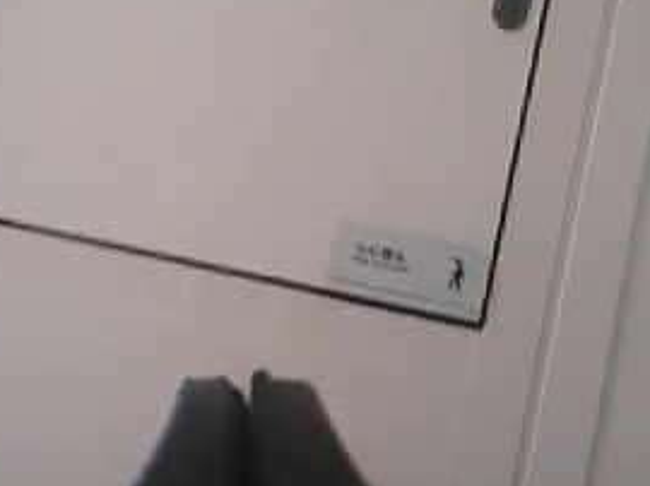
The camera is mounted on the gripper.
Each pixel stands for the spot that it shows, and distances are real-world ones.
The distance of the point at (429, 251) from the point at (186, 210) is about 14.9 cm.
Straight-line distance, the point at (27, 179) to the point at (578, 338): 34.5 cm.
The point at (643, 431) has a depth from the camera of 71.7 cm.
